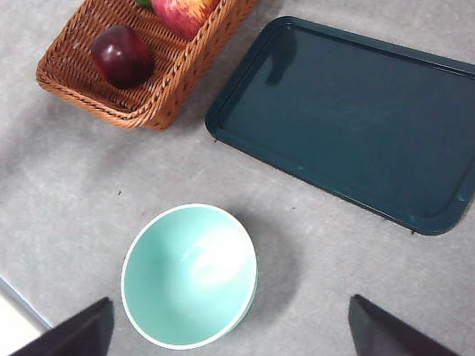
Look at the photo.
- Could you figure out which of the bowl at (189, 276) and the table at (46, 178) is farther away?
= table
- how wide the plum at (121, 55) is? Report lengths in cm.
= 6.1
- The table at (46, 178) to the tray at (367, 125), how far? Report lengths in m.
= 0.373
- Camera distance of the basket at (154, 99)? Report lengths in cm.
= 40.1
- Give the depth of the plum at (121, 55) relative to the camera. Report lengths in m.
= 0.447
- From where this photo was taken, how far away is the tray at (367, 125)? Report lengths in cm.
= 38.1
